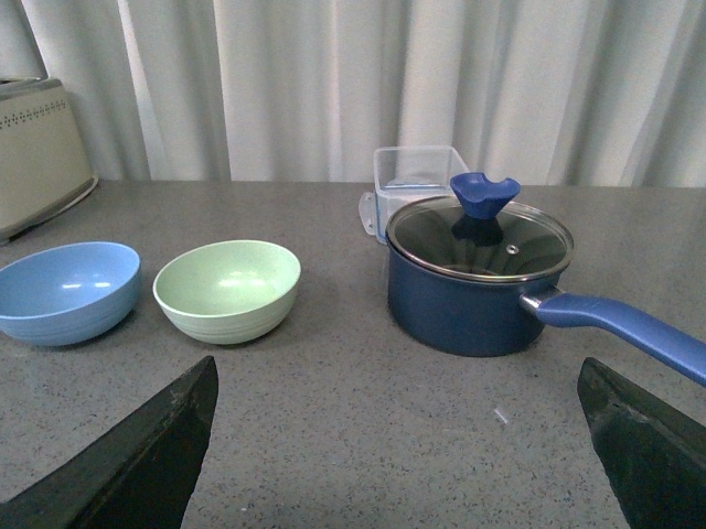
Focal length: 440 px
Would turning the camera right swing it toward or away from the green bowl at (226, 292)? -> Away from
For a person standing where the camera is and facing the same way, which hand, left or right, is nearer to the pot at (487, 287)? -> Right
